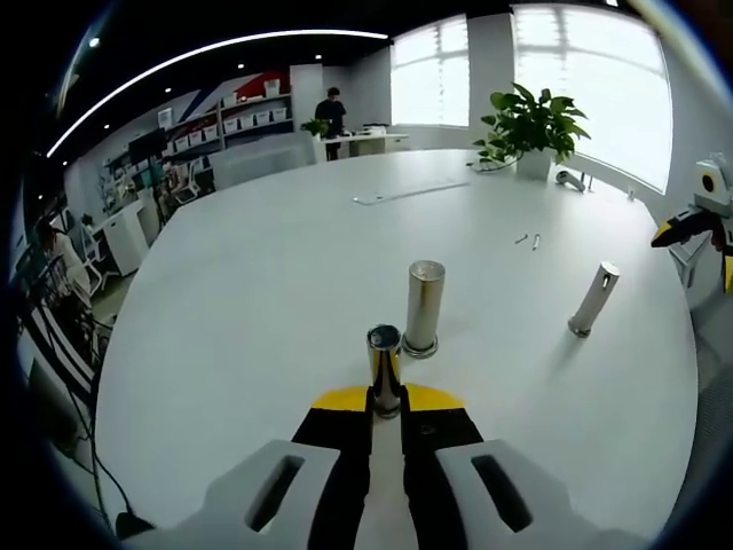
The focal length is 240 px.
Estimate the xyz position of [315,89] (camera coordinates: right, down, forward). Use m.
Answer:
(-1.369, -3.864, 3.669)

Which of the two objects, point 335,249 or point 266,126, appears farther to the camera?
point 266,126

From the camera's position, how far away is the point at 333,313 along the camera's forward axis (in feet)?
0.638

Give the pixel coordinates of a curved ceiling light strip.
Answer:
(206,48)

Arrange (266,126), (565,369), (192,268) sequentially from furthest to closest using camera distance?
1. (266,126)
2. (192,268)
3. (565,369)

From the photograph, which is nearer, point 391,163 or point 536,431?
point 536,431

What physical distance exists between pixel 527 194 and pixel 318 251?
1.697 feet

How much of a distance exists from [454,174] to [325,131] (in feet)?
9.386

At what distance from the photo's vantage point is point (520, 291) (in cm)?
20.7

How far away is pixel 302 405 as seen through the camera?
0.129m

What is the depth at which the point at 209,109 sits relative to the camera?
2.759 m

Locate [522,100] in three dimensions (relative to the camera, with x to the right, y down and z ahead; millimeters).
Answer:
(481, -618, 555)

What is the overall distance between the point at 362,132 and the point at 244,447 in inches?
149.17

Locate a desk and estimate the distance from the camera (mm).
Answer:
[369, 146], 2996 mm

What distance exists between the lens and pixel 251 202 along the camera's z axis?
0.487 meters

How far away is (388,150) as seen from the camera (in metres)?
2.836

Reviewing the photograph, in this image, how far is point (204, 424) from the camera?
0.348 feet

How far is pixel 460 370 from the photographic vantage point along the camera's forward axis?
0.146 metres

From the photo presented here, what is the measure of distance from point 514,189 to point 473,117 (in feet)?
8.357

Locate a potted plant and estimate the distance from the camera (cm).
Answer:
[529,125], 57.4 cm
